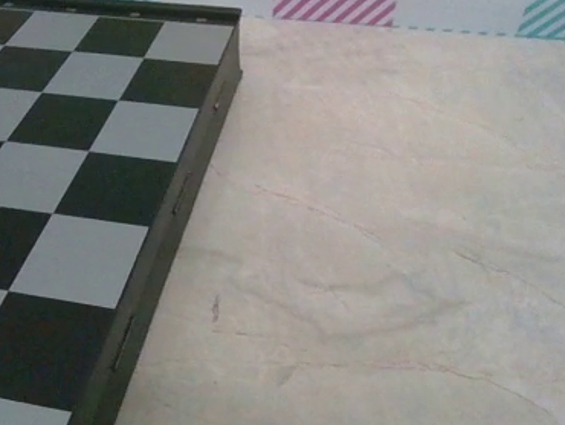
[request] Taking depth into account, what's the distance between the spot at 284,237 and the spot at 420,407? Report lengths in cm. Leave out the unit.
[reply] 10.0
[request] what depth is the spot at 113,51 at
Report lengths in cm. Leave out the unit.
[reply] 32.0
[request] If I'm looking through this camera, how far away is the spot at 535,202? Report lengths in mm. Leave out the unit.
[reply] 307
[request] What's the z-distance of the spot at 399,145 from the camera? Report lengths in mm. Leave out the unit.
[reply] 336
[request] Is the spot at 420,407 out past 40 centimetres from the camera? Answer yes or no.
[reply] No.
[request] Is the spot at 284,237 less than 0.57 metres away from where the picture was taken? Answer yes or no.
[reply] Yes.
